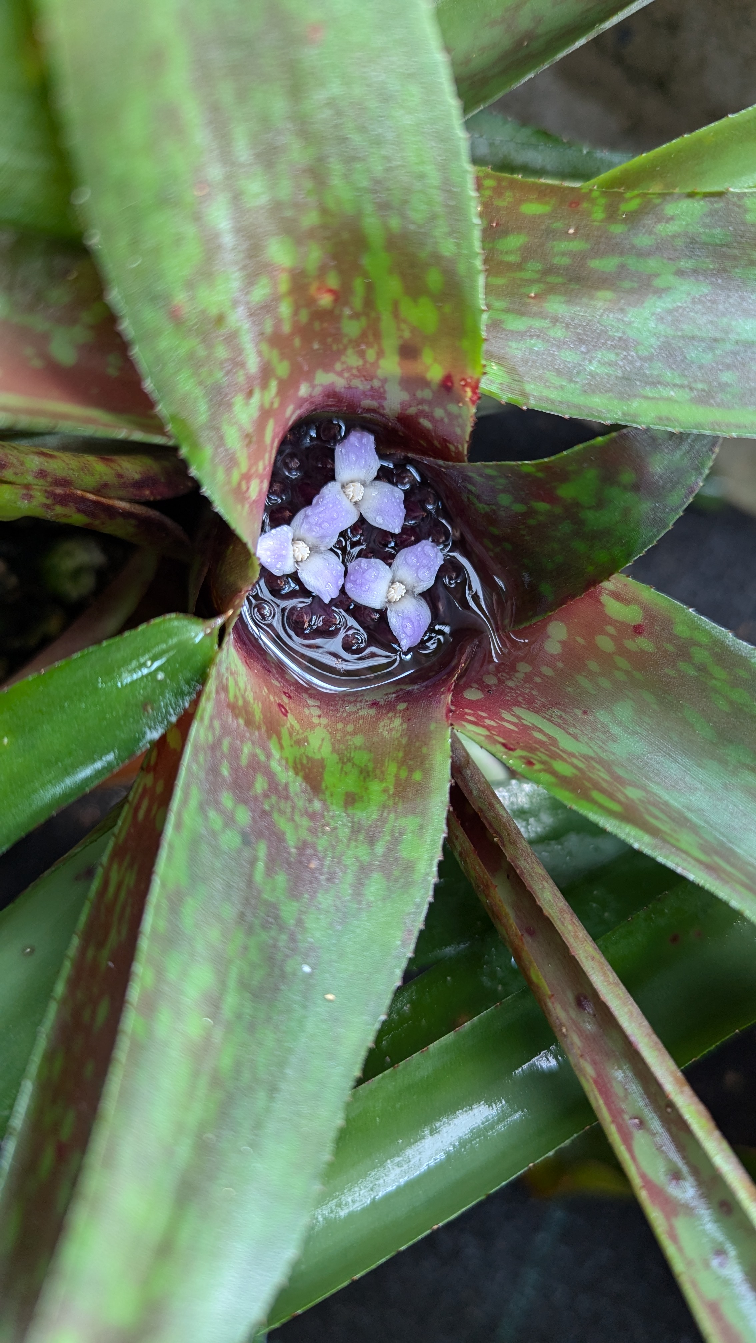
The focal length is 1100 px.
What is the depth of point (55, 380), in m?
0.16
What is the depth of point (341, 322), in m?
0.17
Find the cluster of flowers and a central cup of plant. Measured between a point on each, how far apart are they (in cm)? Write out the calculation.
Cluster of flowers: pixel (362, 572), depth ≈ 20.4 cm
Central cup of plant: pixel (361, 562), depth ≈ 20.5 cm
Gap in the image plane ≈ 0.2 cm
Depth gap = 20.5 - 20.4 = 0.1 cm
Total distance = √(gap in the image plane² + depth gap²) = √(0.2² + 0.1²) = 0.2 cm
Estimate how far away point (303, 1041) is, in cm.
15.7
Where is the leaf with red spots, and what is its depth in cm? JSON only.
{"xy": [572, 509], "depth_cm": 19.0}
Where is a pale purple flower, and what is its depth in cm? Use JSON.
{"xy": [310, 544], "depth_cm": 20.3}
